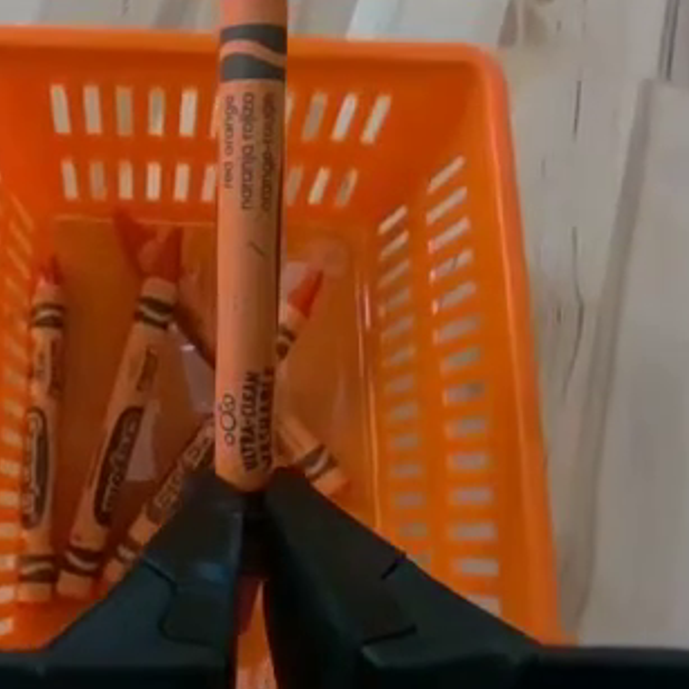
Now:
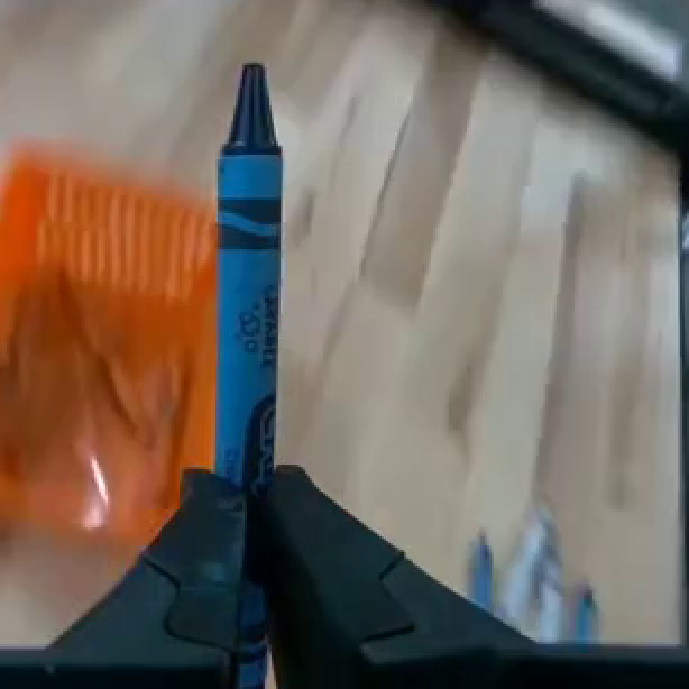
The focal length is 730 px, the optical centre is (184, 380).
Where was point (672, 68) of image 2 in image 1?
out of view
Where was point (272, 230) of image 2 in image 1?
moved
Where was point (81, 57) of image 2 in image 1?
out of view
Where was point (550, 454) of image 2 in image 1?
out of view
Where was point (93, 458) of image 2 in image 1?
hidden
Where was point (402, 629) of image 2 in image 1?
on the gripper
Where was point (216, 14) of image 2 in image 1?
out of view
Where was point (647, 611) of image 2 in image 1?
out of view
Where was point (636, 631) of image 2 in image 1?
out of view
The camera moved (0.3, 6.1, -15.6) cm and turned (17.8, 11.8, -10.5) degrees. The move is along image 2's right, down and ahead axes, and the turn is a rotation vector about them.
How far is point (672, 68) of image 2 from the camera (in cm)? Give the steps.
Same point in image 1: out of view, so can't triangulate
Estimated depth ~ 64.7 cm
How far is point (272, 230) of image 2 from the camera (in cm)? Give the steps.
Same point in image 1: it moved, so can't triangulate
Estimated depth ~ 9.4 cm
